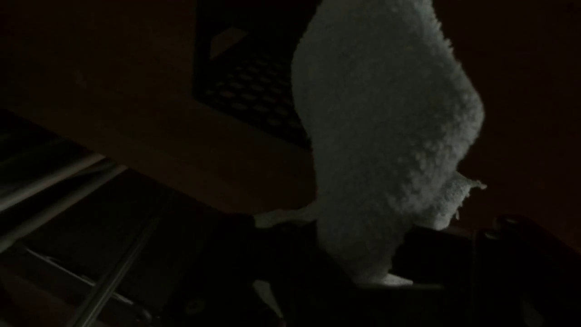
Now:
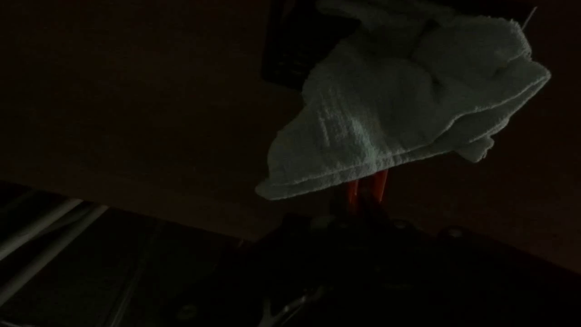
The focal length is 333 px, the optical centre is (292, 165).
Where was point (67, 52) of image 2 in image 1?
[111, 27]
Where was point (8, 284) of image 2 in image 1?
[33, 218]
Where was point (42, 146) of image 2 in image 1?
[78, 106]
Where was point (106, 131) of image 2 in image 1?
[135, 103]
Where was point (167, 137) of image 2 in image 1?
[189, 119]
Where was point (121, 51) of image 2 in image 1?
[158, 35]
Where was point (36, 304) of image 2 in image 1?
[54, 241]
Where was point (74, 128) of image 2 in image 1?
[108, 95]
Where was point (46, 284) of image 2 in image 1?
[66, 225]
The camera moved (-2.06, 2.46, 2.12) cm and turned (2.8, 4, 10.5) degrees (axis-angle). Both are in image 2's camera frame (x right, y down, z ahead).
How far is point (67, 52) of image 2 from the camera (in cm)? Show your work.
Same point in image 1: (111, 27)
Lens distortion: small
Corrected for the turn = (111, 27) rotated by (-2.8, -4, -10.5) degrees = (61, 78)
Shift in y = 78 − 52 = 26 px
Pixels from centre = 78 − 165 = -87 px
Depth = (focal length × move down − pixels from centre × move ahead) / shift = (333 × 2.46 − (-87) × 2.12) / 26 = (819.18 − (-184.44)) / 26 = 1003.62 / 26 = 38.6 cm
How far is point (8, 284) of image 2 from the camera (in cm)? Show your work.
Same point in image 1: (33, 218)
Lens distortion: small
Corrected for the turn = (33, 218) rotated by (-2.8, -4, -10.5) degrees = (7, 291)
Shift in y = 291 − 284 = 7 px, too small to triangulate
Depth by eye ≈ 82.1 cm
